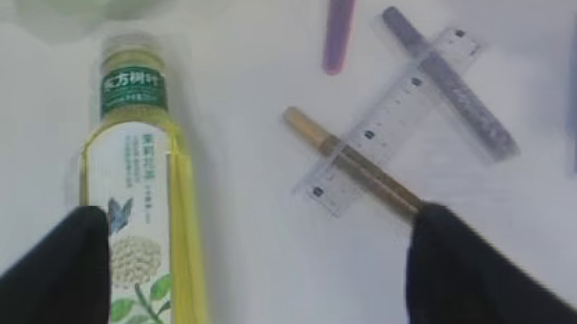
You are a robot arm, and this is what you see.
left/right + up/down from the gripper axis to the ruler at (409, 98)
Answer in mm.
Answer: You'd move 101mm to the right and 100mm down.
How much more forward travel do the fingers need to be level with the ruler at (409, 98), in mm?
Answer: 303mm from the fingertips.
